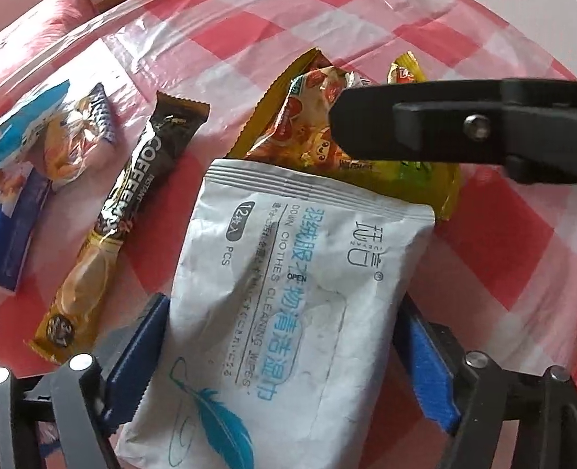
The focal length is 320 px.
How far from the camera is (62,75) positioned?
213 millimetres

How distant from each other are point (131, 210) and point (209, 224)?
0.158 feet

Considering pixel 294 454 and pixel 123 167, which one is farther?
pixel 123 167

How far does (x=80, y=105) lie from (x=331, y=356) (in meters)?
0.214

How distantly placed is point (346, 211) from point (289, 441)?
0.263ft

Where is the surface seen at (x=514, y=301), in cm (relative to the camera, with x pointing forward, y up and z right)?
(11.7, -3.2, 10.2)

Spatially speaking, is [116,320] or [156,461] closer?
[156,461]

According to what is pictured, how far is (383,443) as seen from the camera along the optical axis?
10.1 centimetres

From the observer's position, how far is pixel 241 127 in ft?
0.546

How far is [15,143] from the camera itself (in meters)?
0.134

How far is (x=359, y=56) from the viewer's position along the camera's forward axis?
18.8cm

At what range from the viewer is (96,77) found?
0.667ft

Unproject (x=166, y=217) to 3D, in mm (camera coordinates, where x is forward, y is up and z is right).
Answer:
(147, 7, -58)

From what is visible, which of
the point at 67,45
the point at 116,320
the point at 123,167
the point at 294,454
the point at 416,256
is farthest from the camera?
the point at 67,45

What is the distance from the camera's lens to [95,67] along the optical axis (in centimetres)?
21.1

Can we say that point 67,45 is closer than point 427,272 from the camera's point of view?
No

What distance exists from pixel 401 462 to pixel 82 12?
4.508ft

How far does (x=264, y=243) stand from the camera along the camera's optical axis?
0.360ft

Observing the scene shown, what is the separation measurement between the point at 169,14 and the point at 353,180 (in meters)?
0.253

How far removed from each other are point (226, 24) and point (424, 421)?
28.6cm

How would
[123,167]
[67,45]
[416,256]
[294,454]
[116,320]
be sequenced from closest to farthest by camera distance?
[294,454]
[416,256]
[116,320]
[123,167]
[67,45]

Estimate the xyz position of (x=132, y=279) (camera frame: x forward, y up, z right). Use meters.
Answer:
(0.135, -0.022, -0.071)

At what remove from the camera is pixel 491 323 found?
11.5 centimetres
